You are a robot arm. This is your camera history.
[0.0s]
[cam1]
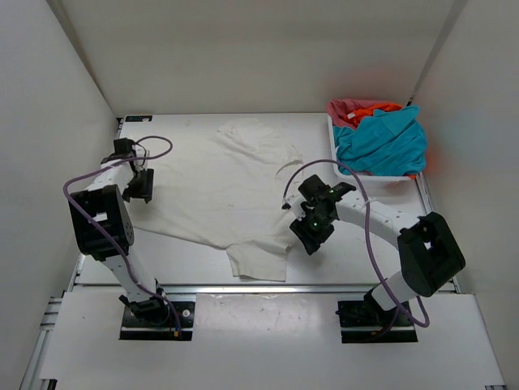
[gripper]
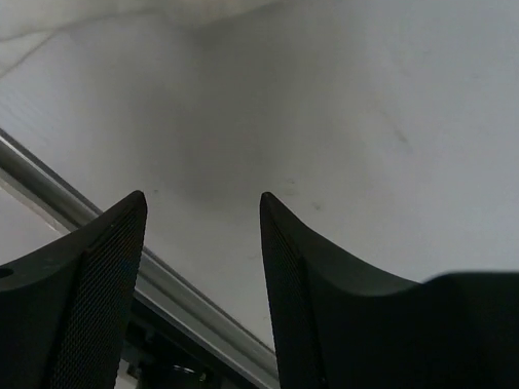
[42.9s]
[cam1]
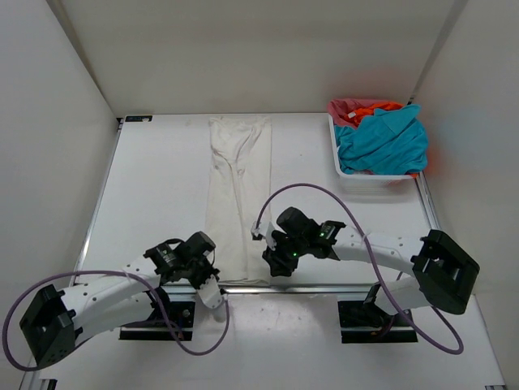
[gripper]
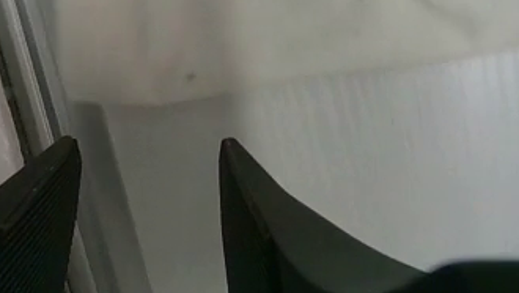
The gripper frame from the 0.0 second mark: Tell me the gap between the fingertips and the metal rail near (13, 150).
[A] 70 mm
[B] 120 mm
[B]
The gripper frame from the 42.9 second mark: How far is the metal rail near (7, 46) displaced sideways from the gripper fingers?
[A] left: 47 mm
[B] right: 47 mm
[A]
